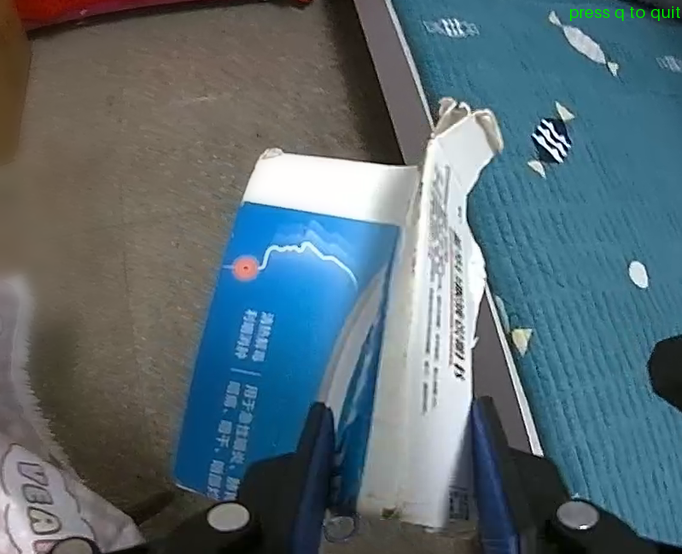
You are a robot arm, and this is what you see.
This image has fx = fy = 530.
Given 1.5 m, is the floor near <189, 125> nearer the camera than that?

Yes

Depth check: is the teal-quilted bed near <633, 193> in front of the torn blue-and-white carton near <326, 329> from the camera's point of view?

No

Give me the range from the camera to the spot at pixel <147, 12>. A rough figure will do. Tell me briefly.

It's roughly 1.22 m from the lens.

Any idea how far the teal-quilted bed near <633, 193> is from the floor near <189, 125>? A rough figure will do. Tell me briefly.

It's about 0.93 m.

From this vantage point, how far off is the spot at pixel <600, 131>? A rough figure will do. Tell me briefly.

Looks like 0.78 m.

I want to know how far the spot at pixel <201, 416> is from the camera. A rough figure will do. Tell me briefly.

It's about 0.14 m away.

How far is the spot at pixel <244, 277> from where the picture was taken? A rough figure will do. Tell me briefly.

0.15 m or so.

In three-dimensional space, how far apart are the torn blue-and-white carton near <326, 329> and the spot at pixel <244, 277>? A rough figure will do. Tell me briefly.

Best guess: 0.03 m.

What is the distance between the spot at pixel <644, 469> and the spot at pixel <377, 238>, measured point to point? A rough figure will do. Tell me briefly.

Straight line: 0.64 m.

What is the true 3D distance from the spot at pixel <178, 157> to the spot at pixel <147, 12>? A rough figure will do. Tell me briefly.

I'd say 0.50 m.

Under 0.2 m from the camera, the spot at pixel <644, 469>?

No

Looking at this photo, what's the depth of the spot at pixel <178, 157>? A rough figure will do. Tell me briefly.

Roughly 1.10 m.

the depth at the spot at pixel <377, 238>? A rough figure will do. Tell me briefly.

Estimated at 0.15 m.

